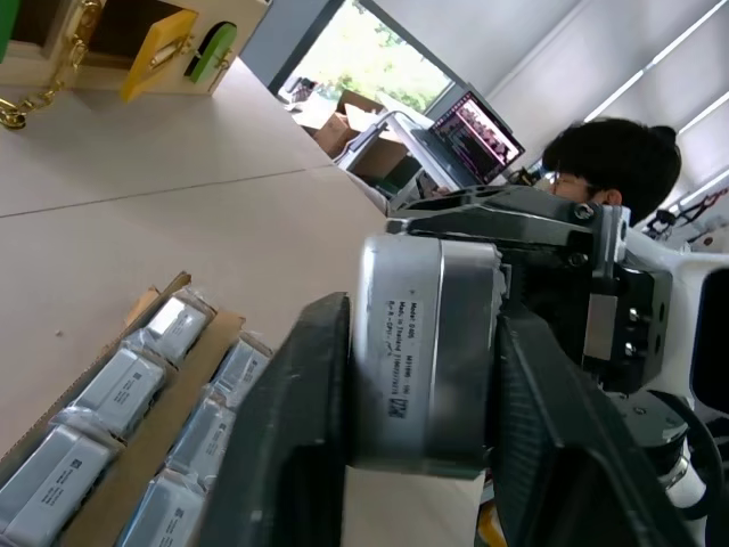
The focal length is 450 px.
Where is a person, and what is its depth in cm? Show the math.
Position in the image: (615, 161)
Endpoints: (555, 138), (673, 187)
Apparent size = sqrt((673 - 555)**2 + (187 - 138)**2) = 128 px
Physical size ~ 23.9 cm
Distance = focal length * physical size / apparent size = 450 * 23.9 / 128 = 84.0 cm
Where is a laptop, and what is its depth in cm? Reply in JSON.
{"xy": [478, 132], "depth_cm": 145.7}
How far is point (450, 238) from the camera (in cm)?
11.6
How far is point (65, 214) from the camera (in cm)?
28.6
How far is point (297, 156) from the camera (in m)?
0.606
